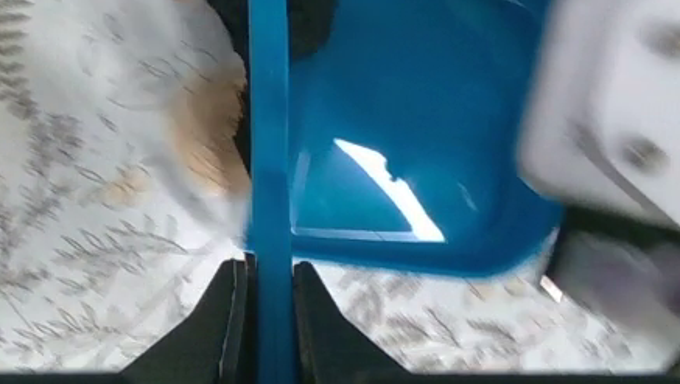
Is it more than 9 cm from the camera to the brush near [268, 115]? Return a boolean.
true
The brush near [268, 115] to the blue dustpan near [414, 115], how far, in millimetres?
around 149 mm
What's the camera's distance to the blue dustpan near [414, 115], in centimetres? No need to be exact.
around 26 cm
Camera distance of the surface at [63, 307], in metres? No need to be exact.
around 0.23 m
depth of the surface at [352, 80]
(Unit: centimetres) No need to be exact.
around 25 cm
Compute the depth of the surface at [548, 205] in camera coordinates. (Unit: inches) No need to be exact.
around 10 in
